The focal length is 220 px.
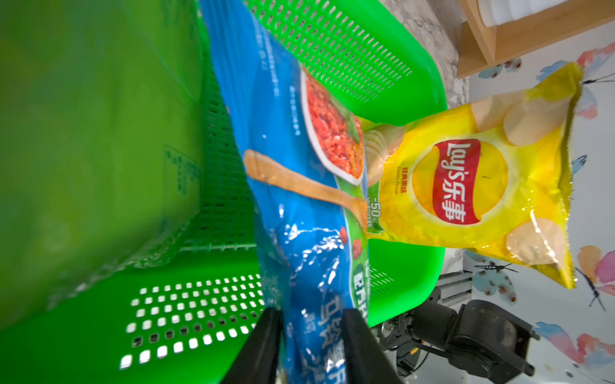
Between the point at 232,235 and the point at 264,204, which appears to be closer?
the point at 264,204

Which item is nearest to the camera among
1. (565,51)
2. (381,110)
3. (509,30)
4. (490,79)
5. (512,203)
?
(512,203)

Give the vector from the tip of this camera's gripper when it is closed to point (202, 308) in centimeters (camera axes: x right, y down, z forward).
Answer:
(-7.4, 2.2, 5.2)

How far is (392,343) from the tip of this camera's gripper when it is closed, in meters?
0.332

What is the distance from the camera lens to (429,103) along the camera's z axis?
0.263 meters

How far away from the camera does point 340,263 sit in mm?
79

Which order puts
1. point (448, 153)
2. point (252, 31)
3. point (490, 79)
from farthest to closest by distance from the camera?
point (490, 79)
point (448, 153)
point (252, 31)

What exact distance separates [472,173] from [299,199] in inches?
7.56

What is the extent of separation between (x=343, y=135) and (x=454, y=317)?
14.31 inches

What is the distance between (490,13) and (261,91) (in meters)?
0.579

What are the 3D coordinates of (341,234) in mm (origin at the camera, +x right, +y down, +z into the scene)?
(12, 14, 81)

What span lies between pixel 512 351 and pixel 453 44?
1.963ft

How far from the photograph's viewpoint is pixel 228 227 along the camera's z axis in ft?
0.675

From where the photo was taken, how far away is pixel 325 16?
18.5 centimetres

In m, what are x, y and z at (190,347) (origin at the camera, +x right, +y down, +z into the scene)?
(-0.066, 0.079, 0.119)

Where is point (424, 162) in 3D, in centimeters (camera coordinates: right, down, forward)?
(11.6, -3.1, 21.8)

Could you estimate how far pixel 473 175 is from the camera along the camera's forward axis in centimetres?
19.2

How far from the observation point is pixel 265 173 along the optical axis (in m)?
0.066

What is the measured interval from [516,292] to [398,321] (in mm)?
403

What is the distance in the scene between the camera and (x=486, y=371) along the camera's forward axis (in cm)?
26.3

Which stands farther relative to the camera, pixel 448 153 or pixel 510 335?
pixel 510 335

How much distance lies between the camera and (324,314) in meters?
0.075

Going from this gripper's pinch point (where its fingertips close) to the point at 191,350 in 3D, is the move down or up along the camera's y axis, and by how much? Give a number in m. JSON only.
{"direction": "down", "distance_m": 0.029}

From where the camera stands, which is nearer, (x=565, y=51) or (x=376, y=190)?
(x=376, y=190)

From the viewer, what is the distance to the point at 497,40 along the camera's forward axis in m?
0.480

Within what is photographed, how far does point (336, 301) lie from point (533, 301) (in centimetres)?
68.9

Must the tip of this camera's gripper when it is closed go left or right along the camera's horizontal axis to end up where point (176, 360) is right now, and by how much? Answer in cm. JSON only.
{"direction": "left", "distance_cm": 6.9}
